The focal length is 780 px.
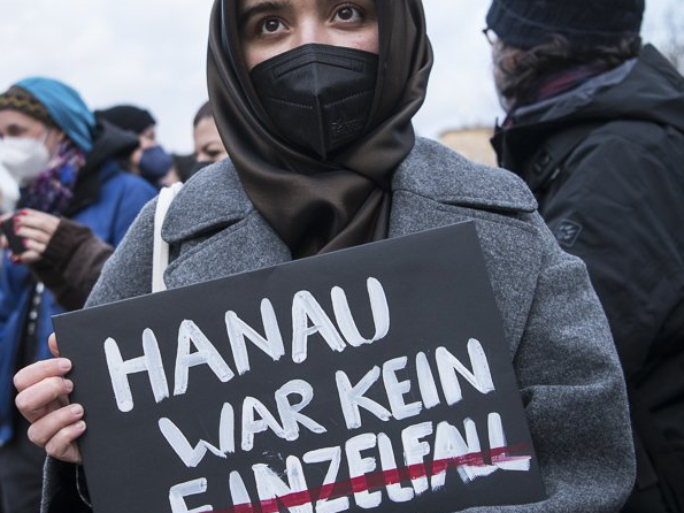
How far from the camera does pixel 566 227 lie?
197 centimetres

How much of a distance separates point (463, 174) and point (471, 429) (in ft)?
1.68

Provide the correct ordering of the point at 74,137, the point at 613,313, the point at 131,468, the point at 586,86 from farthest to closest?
the point at 74,137, the point at 586,86, the point at 613,313, the point at 131,468

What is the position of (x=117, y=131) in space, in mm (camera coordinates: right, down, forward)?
(-962, -535, 3299)

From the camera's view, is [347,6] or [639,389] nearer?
[347,6]

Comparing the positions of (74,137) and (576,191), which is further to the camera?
(74,137)

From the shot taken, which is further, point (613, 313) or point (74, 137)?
point (74, 137)

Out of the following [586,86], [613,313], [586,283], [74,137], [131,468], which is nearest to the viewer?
[131,468]

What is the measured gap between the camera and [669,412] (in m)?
2.10

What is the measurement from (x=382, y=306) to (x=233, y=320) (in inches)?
9.8

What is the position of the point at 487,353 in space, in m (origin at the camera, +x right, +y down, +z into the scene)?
(0.24, 0.16, 1.32)

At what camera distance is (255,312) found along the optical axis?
1.29 metres

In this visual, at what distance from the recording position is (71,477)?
4.80 feet

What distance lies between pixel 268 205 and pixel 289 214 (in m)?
0.05

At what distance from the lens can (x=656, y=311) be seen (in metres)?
1.91

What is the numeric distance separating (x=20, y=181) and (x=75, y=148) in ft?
0.96

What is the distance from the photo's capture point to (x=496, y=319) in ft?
4.34

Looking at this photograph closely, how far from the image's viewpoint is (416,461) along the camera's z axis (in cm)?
130

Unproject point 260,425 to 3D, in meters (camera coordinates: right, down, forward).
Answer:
(-0.14, 0.28, 1.29)

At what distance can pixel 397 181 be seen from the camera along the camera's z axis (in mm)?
1534

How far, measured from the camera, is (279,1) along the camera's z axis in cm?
155

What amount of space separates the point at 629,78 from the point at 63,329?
170cm

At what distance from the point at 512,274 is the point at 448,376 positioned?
0.81 ft
